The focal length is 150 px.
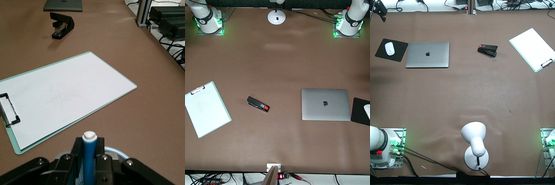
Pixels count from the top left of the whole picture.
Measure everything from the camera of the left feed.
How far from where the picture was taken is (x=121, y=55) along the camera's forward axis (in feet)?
1.658

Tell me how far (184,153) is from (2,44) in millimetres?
620

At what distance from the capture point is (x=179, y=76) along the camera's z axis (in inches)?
16.97

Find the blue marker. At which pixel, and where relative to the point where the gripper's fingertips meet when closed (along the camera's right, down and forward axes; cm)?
(89, 158), offset (0.0, 0.4, -2.0)

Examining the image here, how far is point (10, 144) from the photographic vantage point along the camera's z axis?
27.3 cm

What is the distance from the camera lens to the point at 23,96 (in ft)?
1.165

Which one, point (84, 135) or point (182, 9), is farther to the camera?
point (182, 9)

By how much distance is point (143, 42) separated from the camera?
1.934 ft

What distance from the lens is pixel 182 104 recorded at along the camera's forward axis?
350mm

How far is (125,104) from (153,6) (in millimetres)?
696

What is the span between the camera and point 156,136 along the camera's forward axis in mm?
286

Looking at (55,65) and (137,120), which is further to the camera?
(55,65)

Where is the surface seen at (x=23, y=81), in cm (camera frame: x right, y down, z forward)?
(-17.8, -2.8, 39.3)

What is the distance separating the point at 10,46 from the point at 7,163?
16.46 inches

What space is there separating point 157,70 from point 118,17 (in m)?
0.478

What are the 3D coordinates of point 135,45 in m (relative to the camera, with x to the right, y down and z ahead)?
(0.165, -0.185, 0.570)

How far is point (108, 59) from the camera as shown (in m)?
0.486
